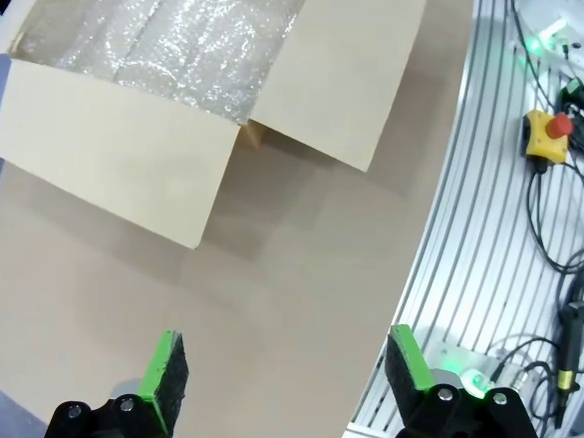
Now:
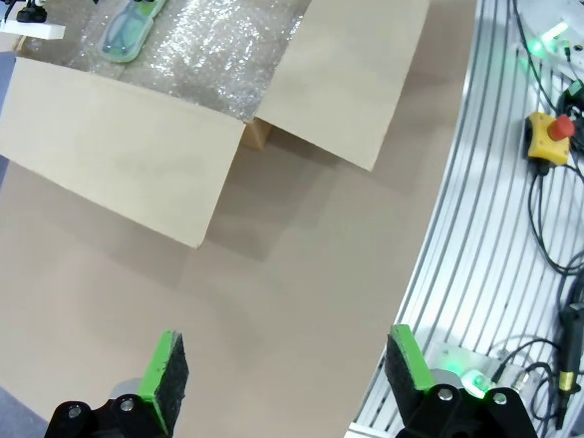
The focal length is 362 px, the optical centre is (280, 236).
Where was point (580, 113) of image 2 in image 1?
[578, 111]
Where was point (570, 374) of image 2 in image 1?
[569, 373]
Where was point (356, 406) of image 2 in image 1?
[353, 406]
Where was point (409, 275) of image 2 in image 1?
[406, 275]
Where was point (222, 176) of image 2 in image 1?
[218, 176]
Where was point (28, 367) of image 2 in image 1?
[26, 368]
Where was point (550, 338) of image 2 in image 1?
[549, 337]
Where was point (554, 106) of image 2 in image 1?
[552, 104]
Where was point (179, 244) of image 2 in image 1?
[176, 245]
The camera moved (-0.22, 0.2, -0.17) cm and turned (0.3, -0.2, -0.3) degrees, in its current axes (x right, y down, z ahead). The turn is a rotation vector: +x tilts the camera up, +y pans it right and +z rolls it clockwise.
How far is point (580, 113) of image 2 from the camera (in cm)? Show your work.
Same point in image 1: (578, 111)
Lens distortion: too large to triangulate
Depth by eye ≈ 51.6 cm
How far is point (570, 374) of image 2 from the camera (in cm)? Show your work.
Same point in image 1: (569, 373)
Lens distortion: too large to triangulate
Depth by eye ≈ 47.2 cm
